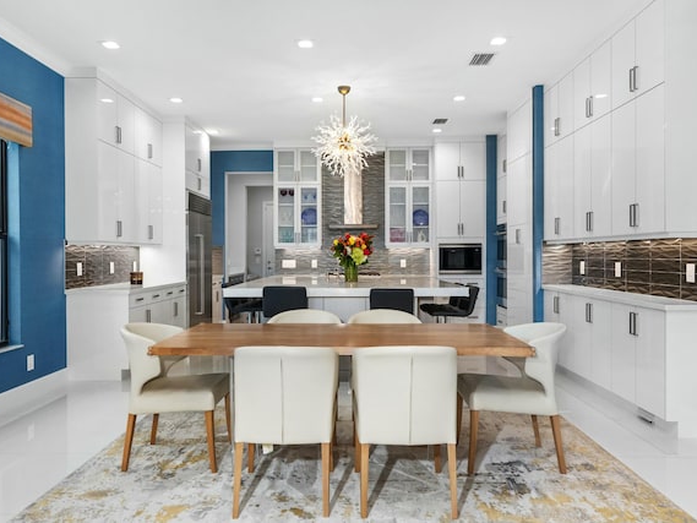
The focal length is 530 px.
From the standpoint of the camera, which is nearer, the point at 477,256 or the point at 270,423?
the point at 270,423

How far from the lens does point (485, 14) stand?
3.66 m

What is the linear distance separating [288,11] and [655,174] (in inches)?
105

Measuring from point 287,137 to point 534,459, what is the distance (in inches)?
229

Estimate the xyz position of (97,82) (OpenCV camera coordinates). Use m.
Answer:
(-2.25, -1.60, 4.69)

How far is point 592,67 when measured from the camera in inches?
168

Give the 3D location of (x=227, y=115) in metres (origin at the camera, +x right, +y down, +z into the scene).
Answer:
(-1.47, -1.76, 6.35)

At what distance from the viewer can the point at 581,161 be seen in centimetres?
449

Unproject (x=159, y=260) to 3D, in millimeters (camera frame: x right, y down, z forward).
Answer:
(-2280, -15, 6336)

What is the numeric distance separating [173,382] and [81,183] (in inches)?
106

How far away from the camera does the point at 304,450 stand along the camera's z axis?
3.03m

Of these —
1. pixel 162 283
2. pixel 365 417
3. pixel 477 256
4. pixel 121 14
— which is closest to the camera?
pixel 365 417

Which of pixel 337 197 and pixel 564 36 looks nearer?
pixel 564 36

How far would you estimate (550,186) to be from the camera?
5.13 metres

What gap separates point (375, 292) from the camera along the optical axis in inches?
167

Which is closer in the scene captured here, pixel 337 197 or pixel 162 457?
pixel 162 457

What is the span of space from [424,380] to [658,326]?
76.6 inches

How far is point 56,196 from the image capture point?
14.9 ft

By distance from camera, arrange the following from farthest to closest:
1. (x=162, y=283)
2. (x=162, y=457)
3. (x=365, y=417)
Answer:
1. (x=162, y=283)
2. (x=162, y=457)
3. (x=365, y=417)

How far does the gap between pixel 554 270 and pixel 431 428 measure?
353 centimetres

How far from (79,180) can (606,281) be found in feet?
15.7

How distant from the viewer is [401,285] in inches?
174

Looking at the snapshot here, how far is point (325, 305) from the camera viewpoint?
4443 millimetres
